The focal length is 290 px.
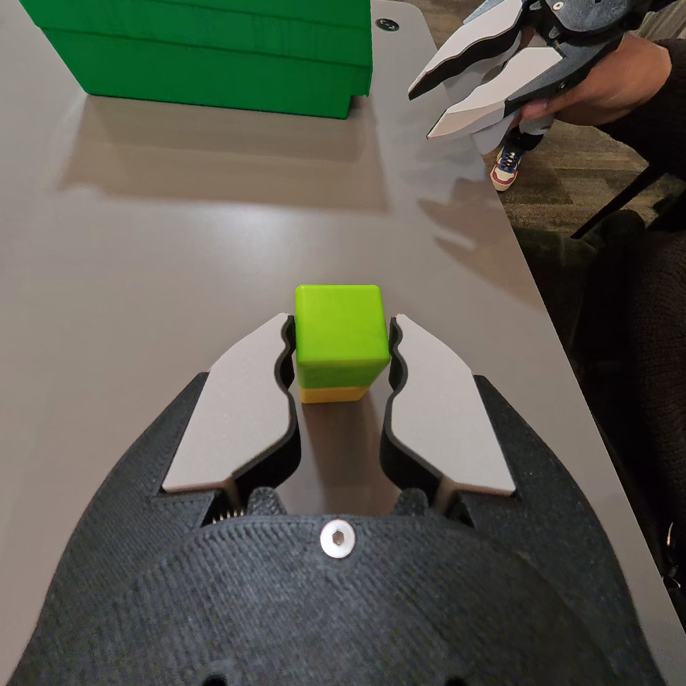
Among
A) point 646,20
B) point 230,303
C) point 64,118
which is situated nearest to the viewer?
point 230,303

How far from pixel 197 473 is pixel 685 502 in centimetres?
35.1

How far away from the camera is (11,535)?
0.504ft

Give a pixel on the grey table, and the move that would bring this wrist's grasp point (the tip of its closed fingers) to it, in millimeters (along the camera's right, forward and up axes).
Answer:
(148, 259), offset (-151, 82, 56)

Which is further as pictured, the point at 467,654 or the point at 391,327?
the point at 391,327

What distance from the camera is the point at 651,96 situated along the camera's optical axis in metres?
0.241

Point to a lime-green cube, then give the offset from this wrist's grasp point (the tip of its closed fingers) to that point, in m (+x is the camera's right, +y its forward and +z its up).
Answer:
[341,326], offset (0.001, -0.014, -0.002)

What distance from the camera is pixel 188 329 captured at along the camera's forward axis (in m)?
0.208

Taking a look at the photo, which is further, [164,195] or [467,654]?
[164,195]

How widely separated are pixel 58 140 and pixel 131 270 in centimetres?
16.6

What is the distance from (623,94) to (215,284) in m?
0.366

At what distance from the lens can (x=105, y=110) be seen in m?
0.284

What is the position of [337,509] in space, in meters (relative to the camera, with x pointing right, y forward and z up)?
(-0.004, 0.175, -0.101)

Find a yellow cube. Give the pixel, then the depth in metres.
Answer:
[330, 394], 0.170 metres

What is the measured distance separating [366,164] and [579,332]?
0.278 metres

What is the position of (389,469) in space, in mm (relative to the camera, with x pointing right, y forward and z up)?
(12, 75, -33)

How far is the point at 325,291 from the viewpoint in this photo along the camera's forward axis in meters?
0.136

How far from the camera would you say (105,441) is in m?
0.175

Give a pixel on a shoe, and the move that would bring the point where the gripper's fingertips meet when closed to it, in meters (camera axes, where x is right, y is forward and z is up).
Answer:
[505, 170], offset (0.767, 1.216, 0.803)

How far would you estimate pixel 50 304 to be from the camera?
0.669 ft

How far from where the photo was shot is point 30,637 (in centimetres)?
13.9
